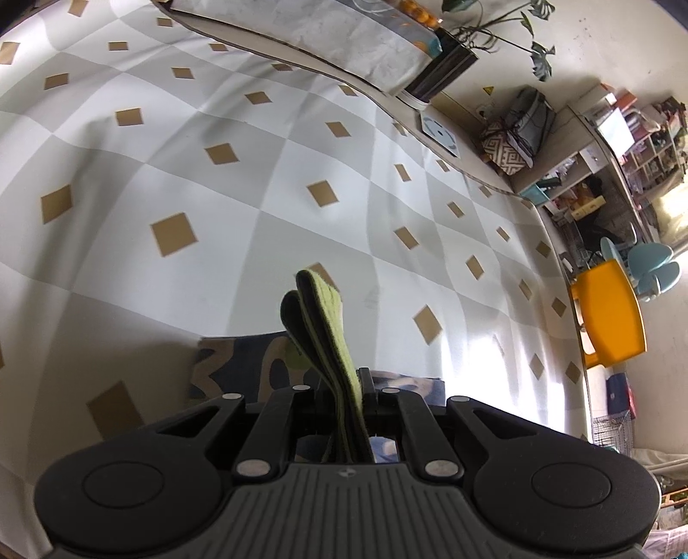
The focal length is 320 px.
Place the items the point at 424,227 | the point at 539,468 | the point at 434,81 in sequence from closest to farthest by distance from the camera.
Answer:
the point at 539,468
the point at 424,227
the point at 434,81

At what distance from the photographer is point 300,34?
1.073 metres

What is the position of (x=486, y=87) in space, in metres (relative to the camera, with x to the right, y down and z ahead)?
(0.872, -1.307, 1.532)

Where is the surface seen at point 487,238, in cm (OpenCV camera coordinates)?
(34.7, -14.6, 72.6)

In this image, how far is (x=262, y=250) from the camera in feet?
1.133

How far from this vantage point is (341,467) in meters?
0.061

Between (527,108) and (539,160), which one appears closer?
(527,108)

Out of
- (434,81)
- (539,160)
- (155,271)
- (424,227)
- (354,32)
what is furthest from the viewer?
(539,160)

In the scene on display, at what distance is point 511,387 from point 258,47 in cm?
148.9

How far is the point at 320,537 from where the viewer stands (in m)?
0.042

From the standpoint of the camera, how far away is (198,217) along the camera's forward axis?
319 mm

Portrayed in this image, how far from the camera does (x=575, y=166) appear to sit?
1.575 meters

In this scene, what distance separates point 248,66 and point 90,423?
72.2 cm

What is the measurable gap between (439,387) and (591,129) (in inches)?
80.17

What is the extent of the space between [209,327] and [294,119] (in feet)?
1.411

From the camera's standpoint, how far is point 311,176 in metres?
0.485

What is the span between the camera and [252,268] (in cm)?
33.1

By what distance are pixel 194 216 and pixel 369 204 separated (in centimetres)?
31.1

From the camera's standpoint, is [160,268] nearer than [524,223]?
Yes

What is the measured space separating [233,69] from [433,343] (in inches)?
26.25

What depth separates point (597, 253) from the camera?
1921 mm

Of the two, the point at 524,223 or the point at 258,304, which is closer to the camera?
the point at 258,304

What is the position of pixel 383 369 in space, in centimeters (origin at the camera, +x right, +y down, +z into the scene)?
(4.3, 8.4, 36.8)
